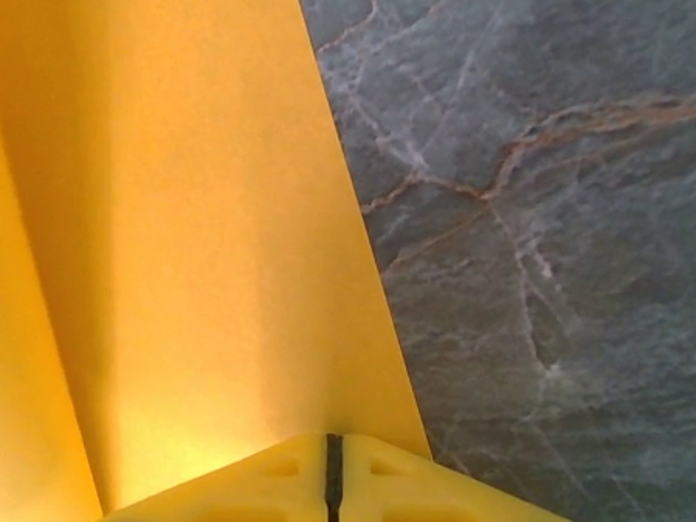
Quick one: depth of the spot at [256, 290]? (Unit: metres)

0.087 metres

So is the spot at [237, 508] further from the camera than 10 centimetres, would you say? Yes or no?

no

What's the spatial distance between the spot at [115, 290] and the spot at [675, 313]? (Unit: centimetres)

8.0 centimetres

